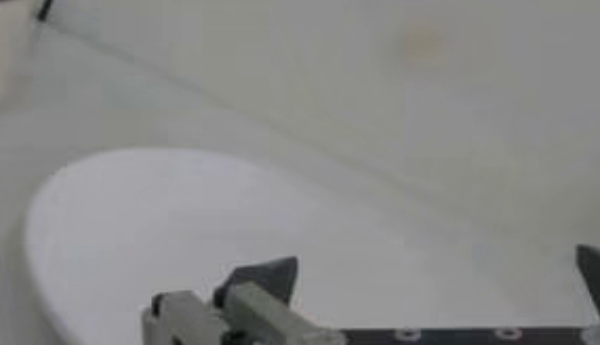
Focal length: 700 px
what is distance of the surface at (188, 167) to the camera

48.4 centimetres from the camera.

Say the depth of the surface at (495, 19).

Its depth is about 68.6 centimetres.

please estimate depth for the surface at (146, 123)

It's 59.7 centimetres away.

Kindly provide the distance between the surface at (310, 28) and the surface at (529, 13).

Around 22.7 centimetres, point to point.

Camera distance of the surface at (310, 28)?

Around 70.9 centimetres.

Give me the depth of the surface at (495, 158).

Maybe 72.3 centimetres.

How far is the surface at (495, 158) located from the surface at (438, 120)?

Approximately 7.4 centimetres.

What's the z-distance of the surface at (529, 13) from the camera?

68.0 centimetres.

